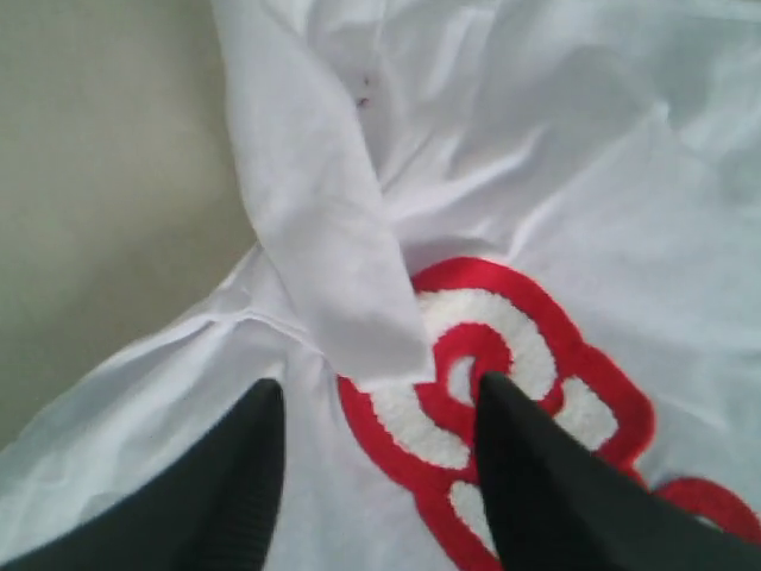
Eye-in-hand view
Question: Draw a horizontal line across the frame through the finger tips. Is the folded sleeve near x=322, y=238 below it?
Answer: no

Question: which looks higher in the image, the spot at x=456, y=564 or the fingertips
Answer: the fingertips

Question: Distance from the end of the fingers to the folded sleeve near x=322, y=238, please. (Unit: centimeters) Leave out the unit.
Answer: 12.0

